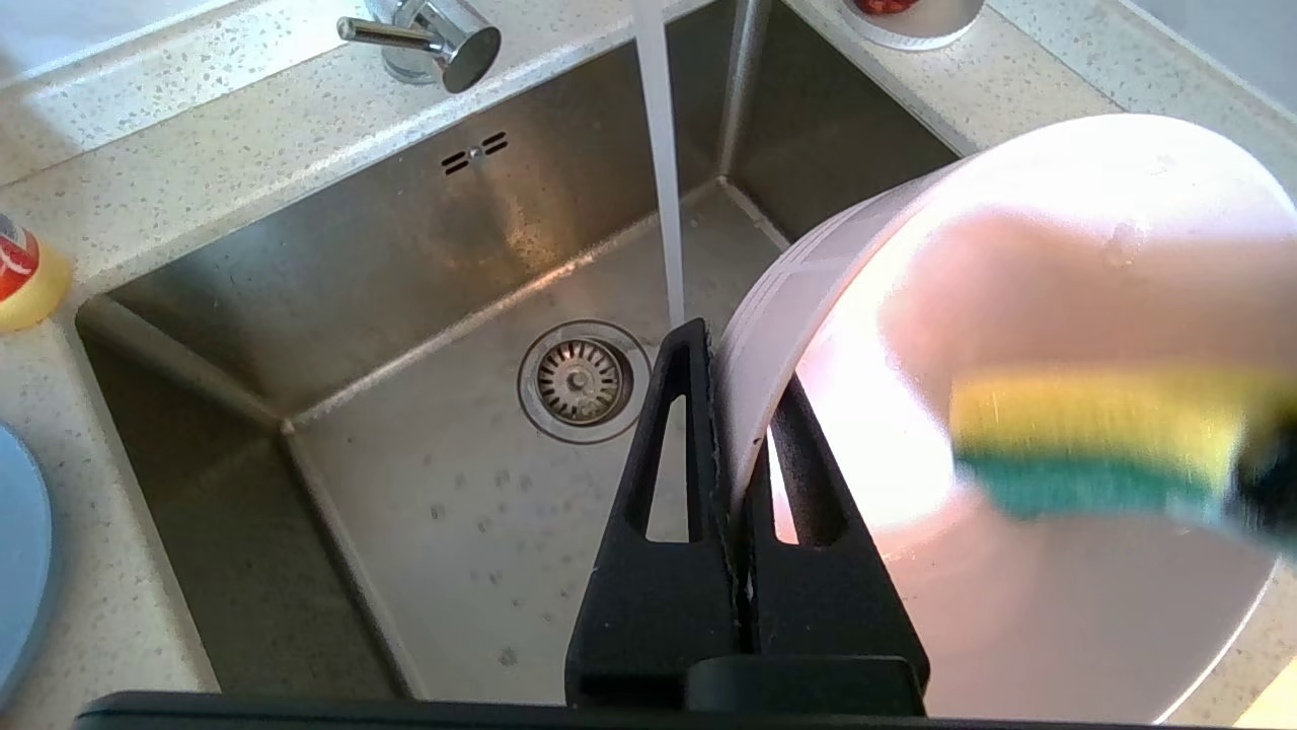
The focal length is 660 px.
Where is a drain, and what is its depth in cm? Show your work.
Position in the image: (583, 371)
Endpoints: (568, 441), (595, 321)
Size in the image = √((595 - 568)² + (441 - 321)²) = 123 px
True size ≈ 11.3 cm
Depth = focal length · true size / size in the image = 660 · 11.3 / 123 = 60.6 cm
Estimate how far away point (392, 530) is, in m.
0.521
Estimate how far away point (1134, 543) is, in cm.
16.2
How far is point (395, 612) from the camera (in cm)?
49.5
